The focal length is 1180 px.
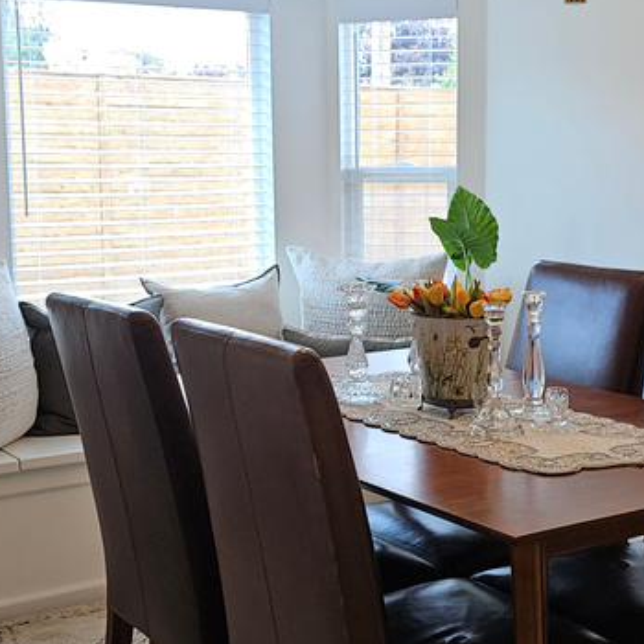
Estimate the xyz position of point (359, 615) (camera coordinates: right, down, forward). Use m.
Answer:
(0.06, 0.42, 1.69)

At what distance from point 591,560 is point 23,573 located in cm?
183

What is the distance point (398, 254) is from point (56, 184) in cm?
129

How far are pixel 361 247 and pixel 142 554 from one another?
2426 mm

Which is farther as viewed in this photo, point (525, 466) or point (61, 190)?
point (61, 190)

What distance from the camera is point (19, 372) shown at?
358cm

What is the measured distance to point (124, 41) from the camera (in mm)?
4180

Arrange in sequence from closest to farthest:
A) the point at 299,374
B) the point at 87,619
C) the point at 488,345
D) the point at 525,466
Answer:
the point at 299,374
the point at 525,466
the point at 488,345
the point at 87,619

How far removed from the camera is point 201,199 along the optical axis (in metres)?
4.39

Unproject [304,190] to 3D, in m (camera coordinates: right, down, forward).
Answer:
(-0.06, -0.51, 4.55)

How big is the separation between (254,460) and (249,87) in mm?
2844

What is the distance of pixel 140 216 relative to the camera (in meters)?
4.29

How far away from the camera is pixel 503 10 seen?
167 inches

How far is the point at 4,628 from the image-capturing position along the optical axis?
11.2ft

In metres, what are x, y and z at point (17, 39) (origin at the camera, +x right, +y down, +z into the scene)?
(-1.00, -0.93, 3.99)

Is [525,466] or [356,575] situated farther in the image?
[525,466]

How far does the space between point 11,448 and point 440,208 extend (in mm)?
1843

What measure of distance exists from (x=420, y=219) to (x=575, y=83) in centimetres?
86

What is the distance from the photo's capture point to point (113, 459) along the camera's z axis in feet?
7.77

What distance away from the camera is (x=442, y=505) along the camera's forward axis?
6.01 feet

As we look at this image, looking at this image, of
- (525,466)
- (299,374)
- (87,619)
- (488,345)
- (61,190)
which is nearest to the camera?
(299,374)

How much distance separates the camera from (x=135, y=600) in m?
2.45
